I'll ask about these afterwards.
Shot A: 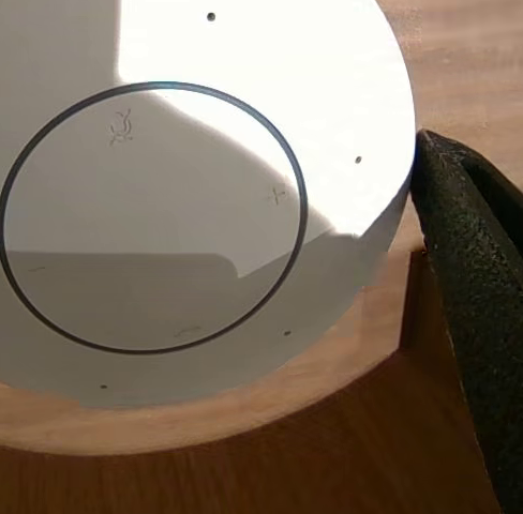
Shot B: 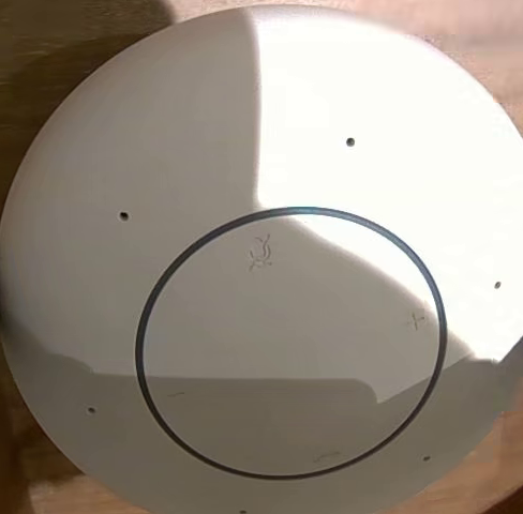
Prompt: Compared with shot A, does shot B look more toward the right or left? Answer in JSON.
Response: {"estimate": "left"}

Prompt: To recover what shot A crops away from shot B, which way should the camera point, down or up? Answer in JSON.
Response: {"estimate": "up"}

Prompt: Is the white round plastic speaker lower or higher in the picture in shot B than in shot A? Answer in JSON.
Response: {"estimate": "lower"}

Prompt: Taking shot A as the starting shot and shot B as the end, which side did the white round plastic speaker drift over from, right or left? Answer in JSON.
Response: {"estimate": "left"}

